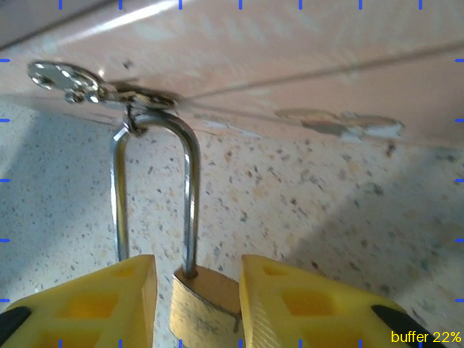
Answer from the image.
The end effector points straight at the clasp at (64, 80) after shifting 29 millimeters left and 54 millimeters up.
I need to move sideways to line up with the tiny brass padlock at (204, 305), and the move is 2 millimeters right.
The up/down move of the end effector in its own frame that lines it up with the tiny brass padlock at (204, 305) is 14 millimeters down.
